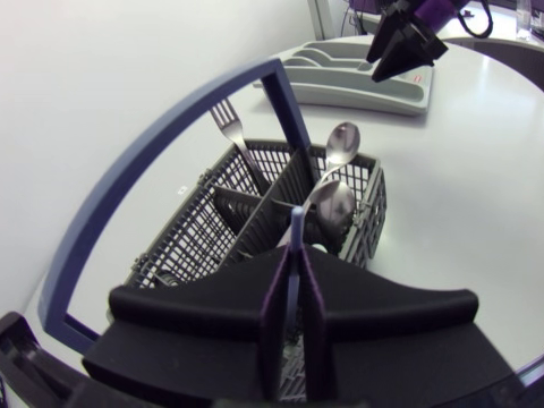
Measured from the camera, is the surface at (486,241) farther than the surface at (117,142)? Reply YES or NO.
NO.
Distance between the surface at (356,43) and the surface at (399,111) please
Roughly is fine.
31 centimetres.
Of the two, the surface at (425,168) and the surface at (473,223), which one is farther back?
The surface at (425,168).
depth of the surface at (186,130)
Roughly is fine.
58 centimetres.
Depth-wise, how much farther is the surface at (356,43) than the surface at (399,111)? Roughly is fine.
17 centimetres.
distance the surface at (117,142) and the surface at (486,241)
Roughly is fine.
75 centimetres.
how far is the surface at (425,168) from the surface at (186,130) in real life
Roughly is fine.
52 centimetres.
